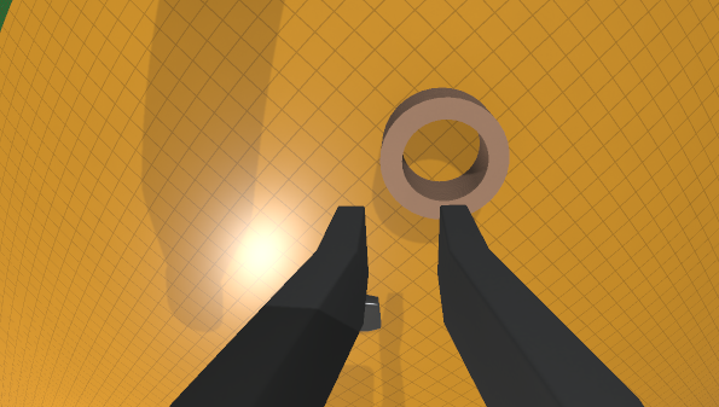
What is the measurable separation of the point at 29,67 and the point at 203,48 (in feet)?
0.367

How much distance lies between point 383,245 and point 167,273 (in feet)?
0.392

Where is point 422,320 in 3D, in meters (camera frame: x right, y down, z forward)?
(0.031, 0.061, 0.207)

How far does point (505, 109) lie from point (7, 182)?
0.285 meters

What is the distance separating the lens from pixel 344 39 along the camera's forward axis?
150 mm

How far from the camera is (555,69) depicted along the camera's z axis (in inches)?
5.76

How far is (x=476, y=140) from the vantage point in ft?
0.535

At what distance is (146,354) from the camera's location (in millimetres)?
245

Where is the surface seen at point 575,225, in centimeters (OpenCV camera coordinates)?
(10.0, 1.1, 17.6)

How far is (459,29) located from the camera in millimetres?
144

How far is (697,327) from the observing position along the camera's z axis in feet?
0.664

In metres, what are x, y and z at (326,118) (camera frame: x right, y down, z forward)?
(-0.013, -0.034, 0.165)

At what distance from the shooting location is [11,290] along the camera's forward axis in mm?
242

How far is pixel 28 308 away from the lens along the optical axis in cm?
24.7

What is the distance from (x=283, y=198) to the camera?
183mm
